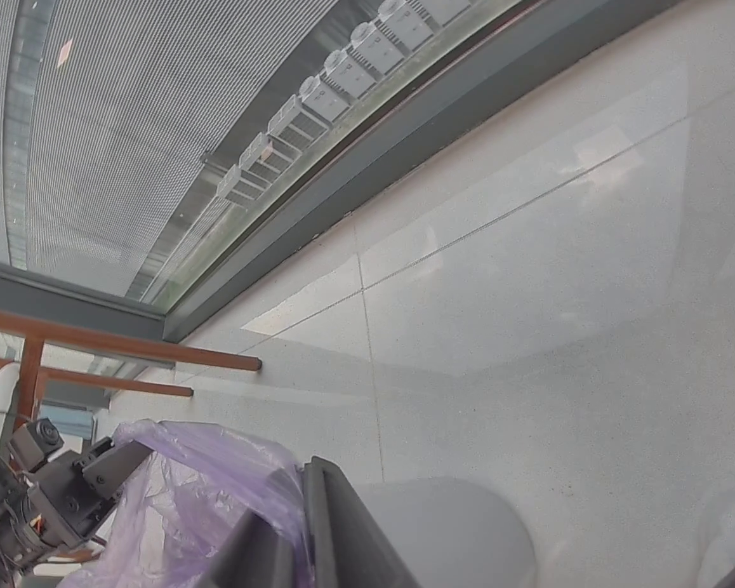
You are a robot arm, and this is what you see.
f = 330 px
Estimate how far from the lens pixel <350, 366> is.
43.4 centimeters.
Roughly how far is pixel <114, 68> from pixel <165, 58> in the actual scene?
About 7.9 centimeters, straight-line.
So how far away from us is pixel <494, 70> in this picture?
Somewhere near 33.2 centimeters.
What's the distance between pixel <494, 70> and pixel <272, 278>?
The distance is about 50.1 centimeters.
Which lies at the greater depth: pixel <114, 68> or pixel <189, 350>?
I think pixel <189, 350>.
